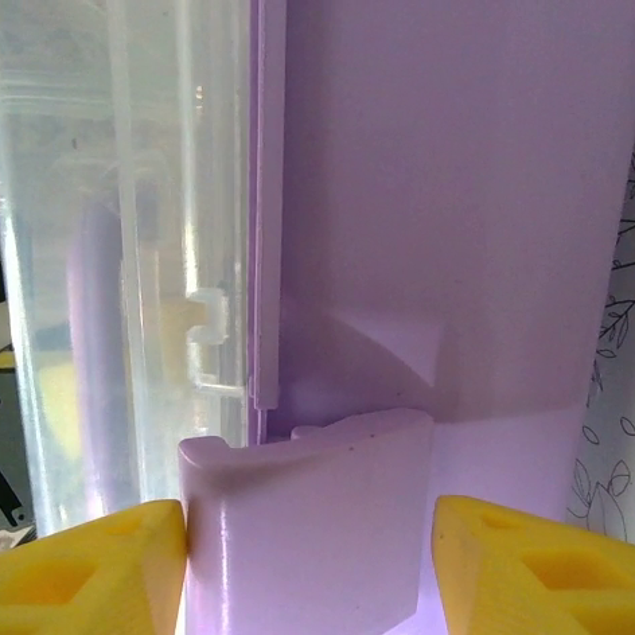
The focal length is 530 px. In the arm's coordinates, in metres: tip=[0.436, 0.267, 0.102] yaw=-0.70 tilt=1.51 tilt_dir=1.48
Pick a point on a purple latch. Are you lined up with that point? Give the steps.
Purple latch: at (300, 471)
Going straight down, the gripper lands at: (357, 522)
Offset right in the image ≈ 0.015 m, after correcting for the viewing angle (in raw pixels, the point is left of the landing spot)
Offset up in the image ≈ 0.005 m
Image right, in the arm's axes = (cos(yaw), sin(yaw)) = (cos(-0.70), sin(-0.70)) = (0.765, -0.644)
Image up, in the arm's axes = (-sin(yaw), cos(yaw)) = (0.644, 0.765)
Move = offset right * image right + offset up * image up = 0.015 * (0.765, -0.644) + 0.005 * (0.644, 0.765) = (0.015, -0.006) m
New position = tip + move = (0.436, 0.267) + (0.015, -0.006) = (0.451, 0.261) m
Distance to move = sqrt(0.015^2 + (-0.006)^2) = 0.016 m
Lined up (within 0.02 m)? 0.016 < 0.02, so yes
